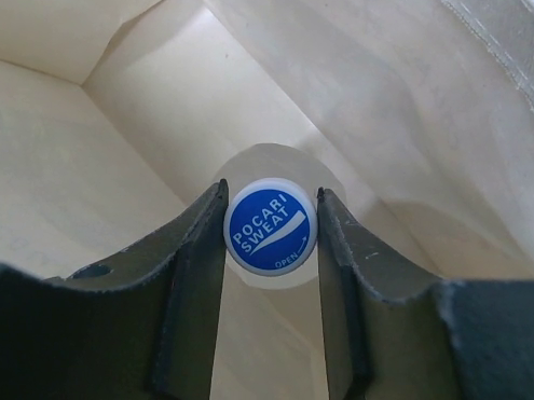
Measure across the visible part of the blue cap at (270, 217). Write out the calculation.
True size ≈ 2.9 cm
Endpoints: (270, 178), (270, 275)
Size in the image = 275 − 178 = 97 px
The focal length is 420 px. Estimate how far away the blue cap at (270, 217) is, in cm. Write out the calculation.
Depth = focal length × true size / size in the image = 420 × 2.9 / 97 = 12.6 cm
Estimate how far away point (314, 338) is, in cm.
31.9
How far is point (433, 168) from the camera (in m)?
0.22
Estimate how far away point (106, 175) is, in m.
0.26
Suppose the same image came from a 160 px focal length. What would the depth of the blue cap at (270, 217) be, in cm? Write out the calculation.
Depth = focal length × true size / size in the image = 160 × 2.9 / 97 = 4.8 cm
